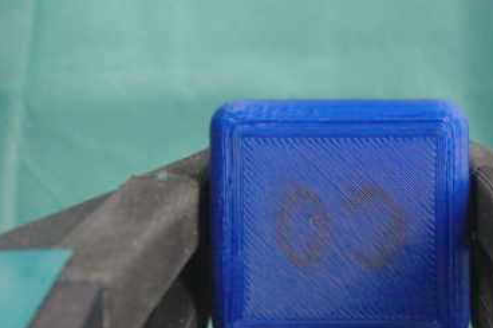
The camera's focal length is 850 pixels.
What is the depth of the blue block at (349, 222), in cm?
13.8
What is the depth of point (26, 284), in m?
0.092
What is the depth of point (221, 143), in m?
0.138
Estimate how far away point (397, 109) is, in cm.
14.0
